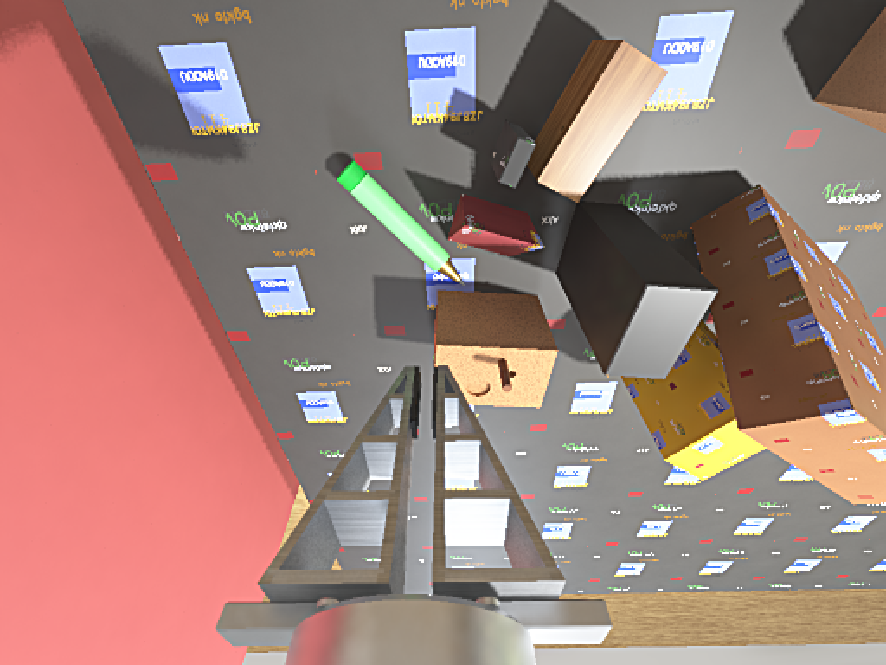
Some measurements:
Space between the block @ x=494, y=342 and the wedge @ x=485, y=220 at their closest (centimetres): 4 centimeters
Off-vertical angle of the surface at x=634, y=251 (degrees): 0°
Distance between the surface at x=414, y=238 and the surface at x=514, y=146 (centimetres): 10 centimeters
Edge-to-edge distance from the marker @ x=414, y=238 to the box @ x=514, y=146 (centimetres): 7 centimeters
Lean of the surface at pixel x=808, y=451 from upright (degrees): 68°
